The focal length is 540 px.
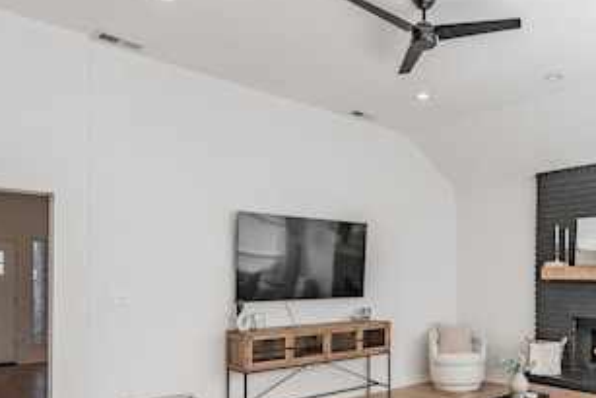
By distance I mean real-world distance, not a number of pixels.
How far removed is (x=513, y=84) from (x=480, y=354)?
2.99 meters

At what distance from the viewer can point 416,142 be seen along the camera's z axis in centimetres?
641

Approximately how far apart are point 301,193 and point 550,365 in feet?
10.3

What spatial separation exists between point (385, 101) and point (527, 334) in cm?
307

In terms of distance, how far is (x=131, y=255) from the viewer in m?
4.57

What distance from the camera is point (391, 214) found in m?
6.12

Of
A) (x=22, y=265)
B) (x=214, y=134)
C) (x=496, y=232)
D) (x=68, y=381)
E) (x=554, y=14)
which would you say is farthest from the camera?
(x=22, y=265)

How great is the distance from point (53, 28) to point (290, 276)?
2.53 m

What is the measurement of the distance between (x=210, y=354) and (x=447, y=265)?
10.5ft

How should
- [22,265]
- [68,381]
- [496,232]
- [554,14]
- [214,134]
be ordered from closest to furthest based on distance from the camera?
[554,14]
[68,381]
[214,134]
[496,232]
[22,265]

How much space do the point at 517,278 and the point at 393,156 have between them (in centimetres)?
205

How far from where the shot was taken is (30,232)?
9416 millimetres

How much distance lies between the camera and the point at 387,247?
6.04 m

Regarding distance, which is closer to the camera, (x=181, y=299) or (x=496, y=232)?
(x=181, y=299)

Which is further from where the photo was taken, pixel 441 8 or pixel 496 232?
pixel 496 232

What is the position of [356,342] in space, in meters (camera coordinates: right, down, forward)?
(0.59, 1.44, 5.23)

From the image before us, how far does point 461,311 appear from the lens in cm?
650

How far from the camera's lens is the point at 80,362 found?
13.8ft

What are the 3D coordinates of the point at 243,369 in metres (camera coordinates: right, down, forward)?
(-0.43, 1.43, 4.54)

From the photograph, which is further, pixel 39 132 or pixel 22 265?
pixel 22 265

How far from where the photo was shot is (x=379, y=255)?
5.95 meters

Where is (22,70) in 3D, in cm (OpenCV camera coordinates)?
(-176, -81, 432)

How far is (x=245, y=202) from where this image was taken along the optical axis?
515 cm
